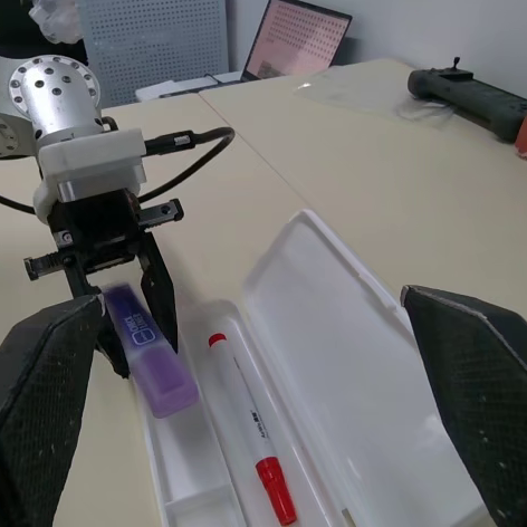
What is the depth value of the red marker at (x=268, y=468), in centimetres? Approximately 25 cm.
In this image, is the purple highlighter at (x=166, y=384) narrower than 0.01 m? No.
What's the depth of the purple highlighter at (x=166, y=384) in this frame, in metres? Approximately 0.24 m.
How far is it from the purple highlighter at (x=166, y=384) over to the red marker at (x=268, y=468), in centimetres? Approximately 8 cm.
